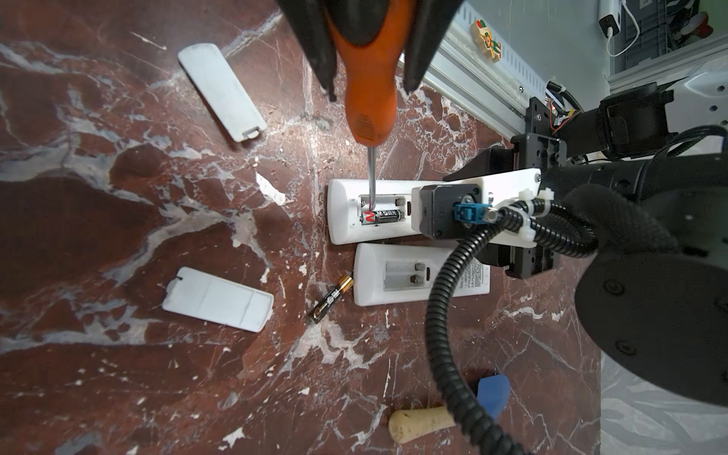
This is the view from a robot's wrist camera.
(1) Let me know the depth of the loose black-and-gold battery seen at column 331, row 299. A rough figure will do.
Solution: About 20 cm.
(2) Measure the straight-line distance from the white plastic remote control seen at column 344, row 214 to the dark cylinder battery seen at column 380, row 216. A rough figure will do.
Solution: About 3 cm.
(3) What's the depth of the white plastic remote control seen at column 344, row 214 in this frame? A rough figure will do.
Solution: About 20 cm.
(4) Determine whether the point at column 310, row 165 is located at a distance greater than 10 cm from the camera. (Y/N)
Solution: Y.
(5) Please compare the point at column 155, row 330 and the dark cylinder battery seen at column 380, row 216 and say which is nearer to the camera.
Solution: The point at column 155, row 330.
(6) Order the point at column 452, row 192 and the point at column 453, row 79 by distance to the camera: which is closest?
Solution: The point at column 452, row 192.
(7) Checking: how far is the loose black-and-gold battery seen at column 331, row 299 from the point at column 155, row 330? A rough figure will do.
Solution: About 11 cm.
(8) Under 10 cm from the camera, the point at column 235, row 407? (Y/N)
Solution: N.
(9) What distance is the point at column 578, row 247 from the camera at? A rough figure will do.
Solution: About 14 cm.
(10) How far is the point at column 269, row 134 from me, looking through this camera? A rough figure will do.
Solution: About 19 cm.
